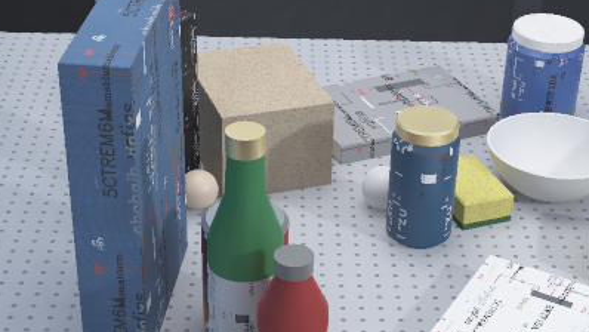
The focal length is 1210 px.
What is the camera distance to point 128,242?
0.953 m

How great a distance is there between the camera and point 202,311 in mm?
1087

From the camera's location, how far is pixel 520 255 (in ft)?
3.848

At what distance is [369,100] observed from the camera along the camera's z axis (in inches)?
55.28

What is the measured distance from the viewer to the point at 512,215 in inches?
48.67

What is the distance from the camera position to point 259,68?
1.296 meters

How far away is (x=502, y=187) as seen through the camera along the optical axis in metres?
1.223

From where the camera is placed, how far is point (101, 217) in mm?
944

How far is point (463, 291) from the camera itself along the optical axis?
107.5cm
